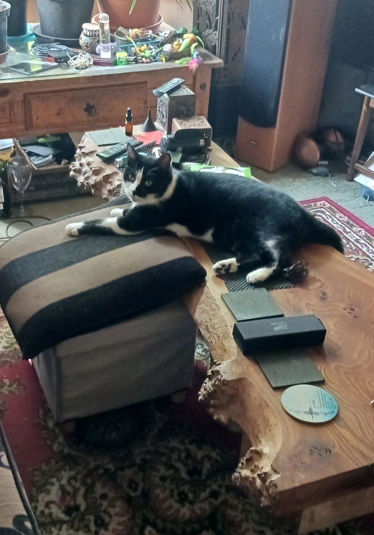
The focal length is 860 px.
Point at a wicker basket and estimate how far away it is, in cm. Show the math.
Pixel: (47, 182)
Endpoints: (17, 152), (89, 193)
Size in the image = √((89 − 17)² + (193 − 152)²) = 83 px
True size ≈ 24.3 cm
Depth = focal length × true size / size in the image = 860 × 24.3 / 83 = 251.8 cm
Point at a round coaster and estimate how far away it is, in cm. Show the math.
Pixel: (309, 403)
Endpoints: (281, 396), (337, 411)
Size in the image = √((337 − 281)² + (411 − 396)²) = 58 px
True size ≈ 9.2 cm
Depth = focal length × true size / size in the image = 860 × 9.2 / 58 = 136.4 cm
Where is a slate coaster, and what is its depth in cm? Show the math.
Pixel: (288, 367)
Endpoints: (256, 361), (321, 374)
Size in the image = √((321 − 256)² + (374 − 361)²) = 66 px
True size ≈ 10.9 cm
Depth = focal length × true size / size in the image = 860 × 10.9 / 66 = 142.0 cm
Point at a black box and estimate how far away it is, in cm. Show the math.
Pixel: (278, 333)
Endpoints: (234, 336), (325, 329)
Size in the image = √((325 − 234)² + (336 − 329)²) = 91 px
True size ≈ 15.5 cm
Depth = focal length × true size / size in the image = 860 × 15.5 / 91 = 146.5 cm
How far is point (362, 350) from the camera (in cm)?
147.7
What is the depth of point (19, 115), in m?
2.27
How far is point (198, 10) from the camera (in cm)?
273.0
